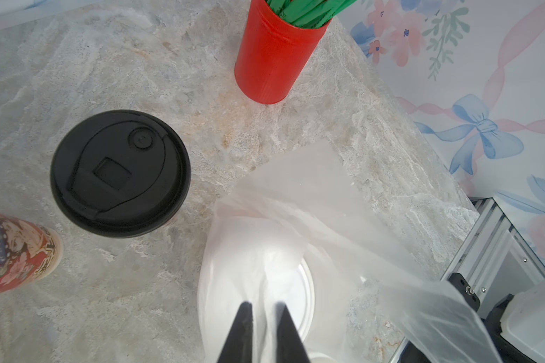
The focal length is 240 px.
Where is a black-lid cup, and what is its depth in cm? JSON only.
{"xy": [121, 172], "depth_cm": 15.9}
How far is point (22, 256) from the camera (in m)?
0.205
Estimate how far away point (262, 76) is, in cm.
35.9
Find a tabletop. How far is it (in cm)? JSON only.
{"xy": [117, 309], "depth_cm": 28.5}
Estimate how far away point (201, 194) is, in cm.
34.4
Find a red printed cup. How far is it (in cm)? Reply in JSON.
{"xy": [4, 254], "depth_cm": 18.3}
